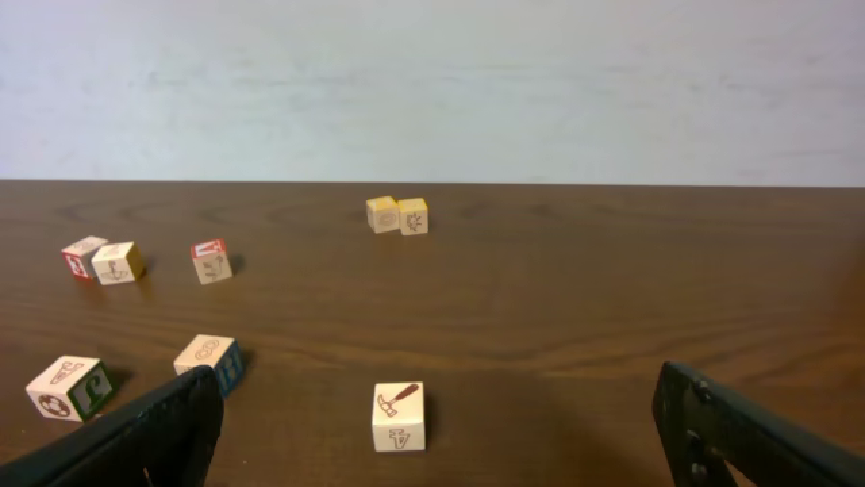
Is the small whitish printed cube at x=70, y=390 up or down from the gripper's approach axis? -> down
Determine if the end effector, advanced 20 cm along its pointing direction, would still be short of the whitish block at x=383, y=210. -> Yes
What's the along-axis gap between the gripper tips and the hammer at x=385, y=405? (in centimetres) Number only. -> 12.3
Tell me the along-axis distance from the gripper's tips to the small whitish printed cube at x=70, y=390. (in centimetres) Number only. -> 13.6
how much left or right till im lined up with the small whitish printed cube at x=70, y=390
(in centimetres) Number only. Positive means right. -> -22.6
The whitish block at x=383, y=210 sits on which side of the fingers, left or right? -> left
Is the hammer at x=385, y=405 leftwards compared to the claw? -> Yes
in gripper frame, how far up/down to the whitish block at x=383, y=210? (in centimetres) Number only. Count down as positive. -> 9.7
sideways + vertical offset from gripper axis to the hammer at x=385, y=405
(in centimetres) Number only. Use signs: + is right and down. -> (-2.6, 12.3)
